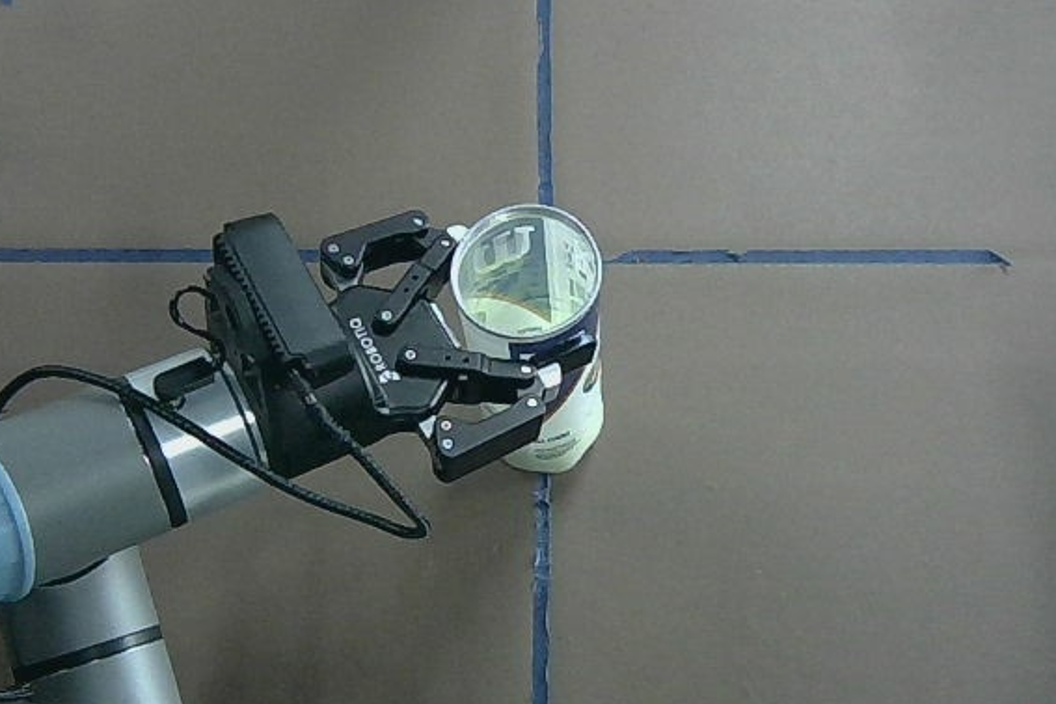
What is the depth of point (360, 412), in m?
0.617
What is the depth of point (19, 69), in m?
0.943
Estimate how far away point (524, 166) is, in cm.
92.7
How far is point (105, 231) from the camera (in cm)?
89.8
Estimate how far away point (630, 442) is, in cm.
85.3
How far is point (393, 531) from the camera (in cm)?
82.4
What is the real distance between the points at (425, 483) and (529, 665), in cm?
13.8
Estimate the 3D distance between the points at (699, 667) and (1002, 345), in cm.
30.4
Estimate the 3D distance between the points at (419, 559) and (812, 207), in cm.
36.7
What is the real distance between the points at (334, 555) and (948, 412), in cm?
41.1
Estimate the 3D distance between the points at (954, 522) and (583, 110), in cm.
38.8
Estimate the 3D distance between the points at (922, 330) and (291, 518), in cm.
43.8
